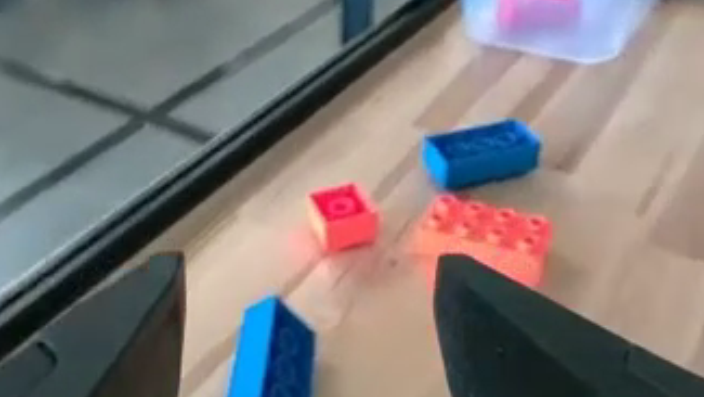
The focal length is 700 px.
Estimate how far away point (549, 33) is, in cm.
55.6
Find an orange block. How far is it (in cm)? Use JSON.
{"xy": [484, 228], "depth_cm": 36.9}
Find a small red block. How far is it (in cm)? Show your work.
Position in the image: (343, 215)
Edges: (337, 184), (351, 248)
Size in pixels = sqrt((351 - 337)**2 + (248 - 184)**2) = 66 px
Actual size ~ 3.8 cm
Depth = focal length * actual size / size in pixels = 700 * 3.8 / 66 = 40.3 cm
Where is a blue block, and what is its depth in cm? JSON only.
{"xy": [269, 374], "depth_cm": 29.6}
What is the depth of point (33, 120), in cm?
240.0
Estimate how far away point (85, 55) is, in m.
2.823
